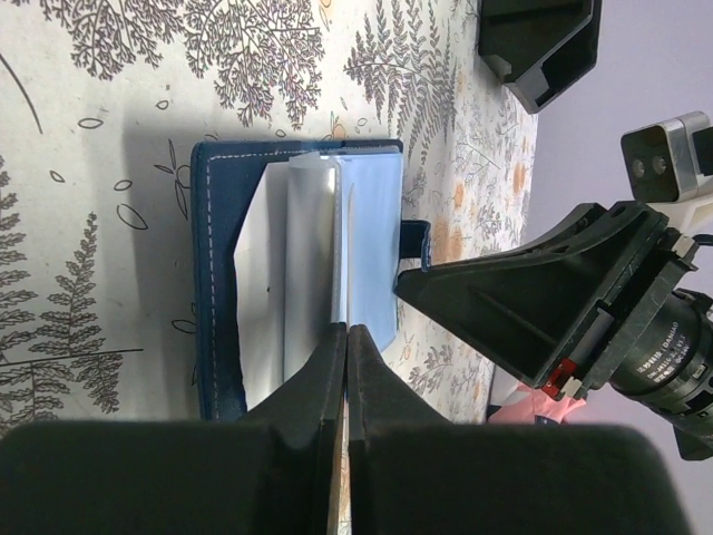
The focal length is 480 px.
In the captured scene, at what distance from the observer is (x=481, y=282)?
0.767 feet

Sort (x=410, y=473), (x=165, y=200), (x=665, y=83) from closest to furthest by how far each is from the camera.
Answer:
(x=410, y=473) < (x=165, y=200) < (x=665, y=83)

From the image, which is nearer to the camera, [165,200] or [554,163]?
[165,200]

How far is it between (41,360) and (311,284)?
0.081 metres

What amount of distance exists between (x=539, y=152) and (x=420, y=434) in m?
0.745

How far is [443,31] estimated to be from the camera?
30.1cm

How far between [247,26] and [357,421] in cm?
12.8

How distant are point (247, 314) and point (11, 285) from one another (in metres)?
0.065

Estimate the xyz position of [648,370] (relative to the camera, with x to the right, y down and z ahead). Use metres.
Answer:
(0.142, 0.050, 0.231)

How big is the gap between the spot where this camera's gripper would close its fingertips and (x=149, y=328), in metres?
0.057

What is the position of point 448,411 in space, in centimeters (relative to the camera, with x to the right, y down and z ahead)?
(7.7, 12.0, 39.8)

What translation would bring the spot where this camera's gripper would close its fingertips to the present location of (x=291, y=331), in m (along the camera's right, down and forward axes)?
(-0.020, 0.002, 0.016)

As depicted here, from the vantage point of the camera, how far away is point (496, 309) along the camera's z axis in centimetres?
23.4

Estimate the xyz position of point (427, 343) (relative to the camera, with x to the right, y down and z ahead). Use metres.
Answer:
(0.049, 0.053, 0.330)

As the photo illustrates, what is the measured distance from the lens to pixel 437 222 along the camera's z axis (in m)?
0.325

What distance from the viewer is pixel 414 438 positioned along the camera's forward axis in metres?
0.033

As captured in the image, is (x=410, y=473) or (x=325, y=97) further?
(x=325, y=97)

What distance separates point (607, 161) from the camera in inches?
26.25

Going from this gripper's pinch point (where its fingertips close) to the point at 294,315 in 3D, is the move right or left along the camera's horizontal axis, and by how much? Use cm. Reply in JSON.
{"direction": "left", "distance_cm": 1.9}

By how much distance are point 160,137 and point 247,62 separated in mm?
43

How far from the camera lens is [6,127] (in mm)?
92

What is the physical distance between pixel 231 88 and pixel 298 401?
102mm

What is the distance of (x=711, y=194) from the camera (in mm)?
235

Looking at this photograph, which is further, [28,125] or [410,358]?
[410,358]

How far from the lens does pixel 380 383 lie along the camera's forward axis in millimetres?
95

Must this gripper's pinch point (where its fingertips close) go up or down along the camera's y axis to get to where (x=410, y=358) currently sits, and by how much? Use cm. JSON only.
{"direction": "down", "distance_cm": 3.7}

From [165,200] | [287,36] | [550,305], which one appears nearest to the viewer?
[165,200]
